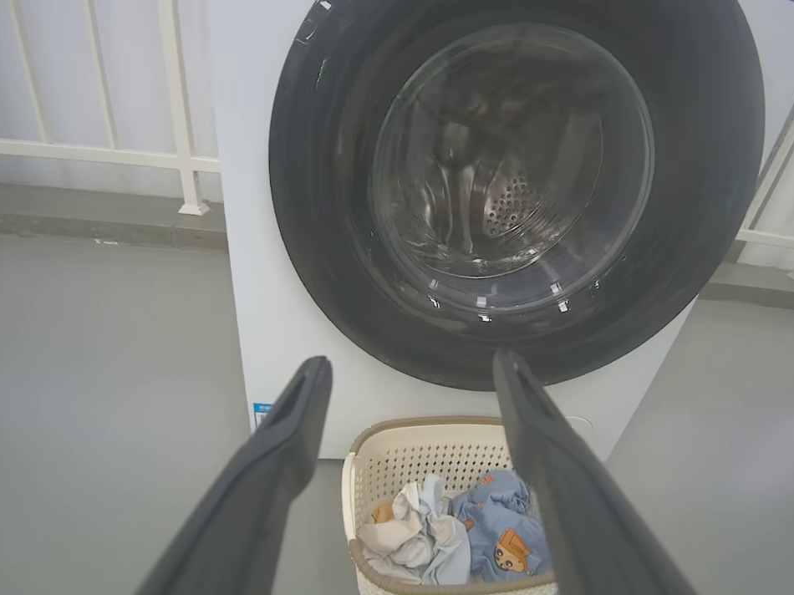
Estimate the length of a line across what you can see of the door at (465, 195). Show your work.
Real size ≈ 46.7 cm
Edge pixels: (272, 195), (752, 195)
Size in the image = 752 − 272 = 480 px
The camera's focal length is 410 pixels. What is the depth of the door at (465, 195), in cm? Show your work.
Depth = focal length × real size / size in the image = 410 × 46.7 / 480 = 39.9 cm
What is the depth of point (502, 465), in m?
0.621
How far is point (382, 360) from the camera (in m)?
0.492
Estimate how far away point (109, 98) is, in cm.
107.5
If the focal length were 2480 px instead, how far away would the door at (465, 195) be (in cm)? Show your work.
Depth = focal length × real size / size in the image = 2480 × 46.7 / 480 = 241.3 cm
